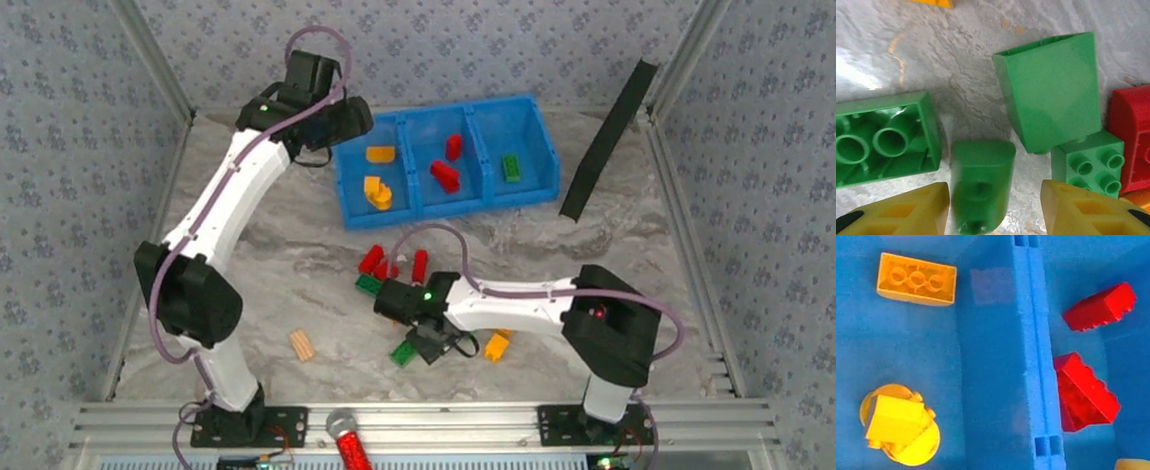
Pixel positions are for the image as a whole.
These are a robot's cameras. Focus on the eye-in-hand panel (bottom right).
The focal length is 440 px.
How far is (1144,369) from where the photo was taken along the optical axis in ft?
1.301

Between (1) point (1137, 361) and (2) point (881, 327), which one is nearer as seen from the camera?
(2) point (881, 327)

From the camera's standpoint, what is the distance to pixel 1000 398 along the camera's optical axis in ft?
1.016

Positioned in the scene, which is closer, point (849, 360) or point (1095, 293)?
point (849, 360)

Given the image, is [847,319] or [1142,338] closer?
[847,319]

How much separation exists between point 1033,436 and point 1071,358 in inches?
4.10

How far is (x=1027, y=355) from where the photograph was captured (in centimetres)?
27.9

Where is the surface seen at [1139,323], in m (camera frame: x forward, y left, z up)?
(0.399, -0.131, 0.027)

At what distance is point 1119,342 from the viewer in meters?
0.422

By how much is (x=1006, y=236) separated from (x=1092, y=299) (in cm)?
13.7

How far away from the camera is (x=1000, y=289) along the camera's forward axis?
306 millimetres

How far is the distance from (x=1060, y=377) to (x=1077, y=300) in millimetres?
105

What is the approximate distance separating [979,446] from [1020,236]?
161 mm

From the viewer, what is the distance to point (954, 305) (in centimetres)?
38.2

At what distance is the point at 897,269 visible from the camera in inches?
13.58

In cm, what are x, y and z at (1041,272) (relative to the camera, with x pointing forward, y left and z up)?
(29.0, -3.2, 5.4)

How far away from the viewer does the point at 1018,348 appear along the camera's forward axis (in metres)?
0.286
